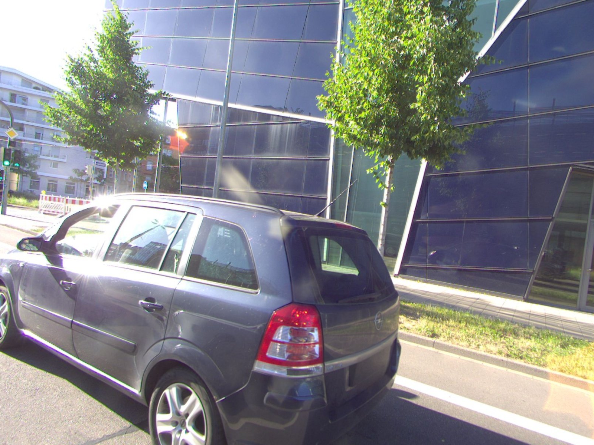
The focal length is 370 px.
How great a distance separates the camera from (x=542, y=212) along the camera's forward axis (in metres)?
9.25

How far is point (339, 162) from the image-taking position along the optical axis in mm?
12975

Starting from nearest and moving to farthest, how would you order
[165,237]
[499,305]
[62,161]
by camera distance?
[165,237] < [499,305] < [62,161]

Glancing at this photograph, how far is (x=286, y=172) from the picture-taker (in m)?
14.2

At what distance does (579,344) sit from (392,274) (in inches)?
215

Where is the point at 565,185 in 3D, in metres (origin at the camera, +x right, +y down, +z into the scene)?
(6.91, -0.91, 9.02)

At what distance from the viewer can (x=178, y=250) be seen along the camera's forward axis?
256 cm

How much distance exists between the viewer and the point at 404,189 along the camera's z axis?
11.5 metres

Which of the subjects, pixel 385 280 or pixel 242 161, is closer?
pixel 385 280

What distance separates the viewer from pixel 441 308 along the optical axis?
7.50 metres

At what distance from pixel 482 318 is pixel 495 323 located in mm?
264

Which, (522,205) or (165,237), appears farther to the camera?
(522,205)

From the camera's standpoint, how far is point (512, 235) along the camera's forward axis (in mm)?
9651

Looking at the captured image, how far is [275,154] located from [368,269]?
1260cm

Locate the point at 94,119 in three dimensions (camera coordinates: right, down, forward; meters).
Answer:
(-5.96, -2.91, 11.33)

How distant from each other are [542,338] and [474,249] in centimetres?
432

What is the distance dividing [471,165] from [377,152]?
16.6 ft

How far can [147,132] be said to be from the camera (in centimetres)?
1270

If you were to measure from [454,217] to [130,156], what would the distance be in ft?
35.5

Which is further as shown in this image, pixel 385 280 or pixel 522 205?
pixel 522 205

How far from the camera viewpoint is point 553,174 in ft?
30.1

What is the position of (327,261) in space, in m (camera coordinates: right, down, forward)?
(0.17, 0.21, 2.02)

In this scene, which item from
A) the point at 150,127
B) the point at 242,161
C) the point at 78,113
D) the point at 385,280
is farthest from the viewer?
the point at 242,161
